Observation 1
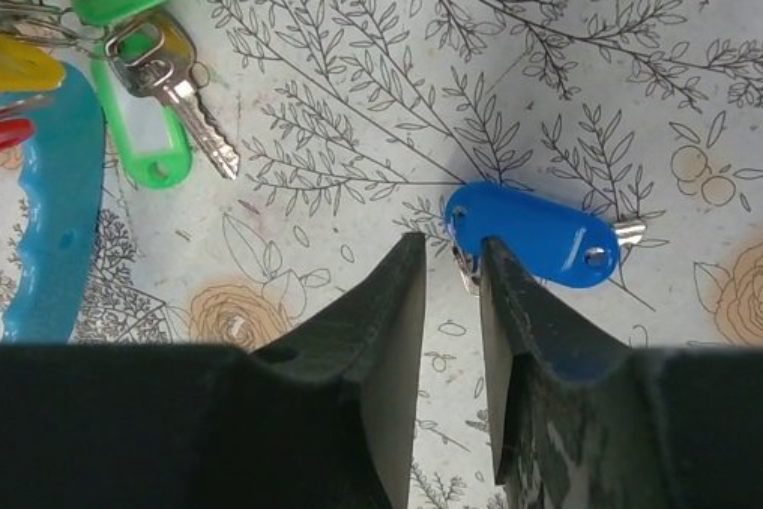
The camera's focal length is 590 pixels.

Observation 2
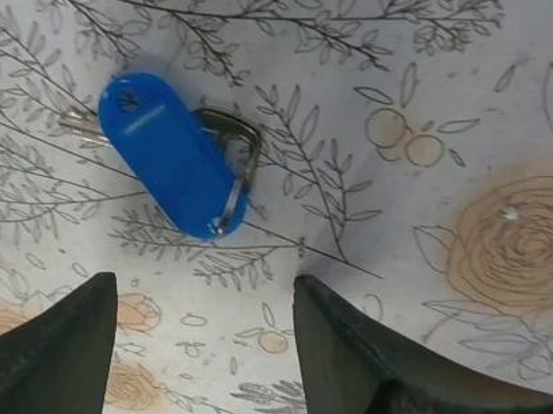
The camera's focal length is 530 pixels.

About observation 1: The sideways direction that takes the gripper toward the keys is right.
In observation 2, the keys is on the left.
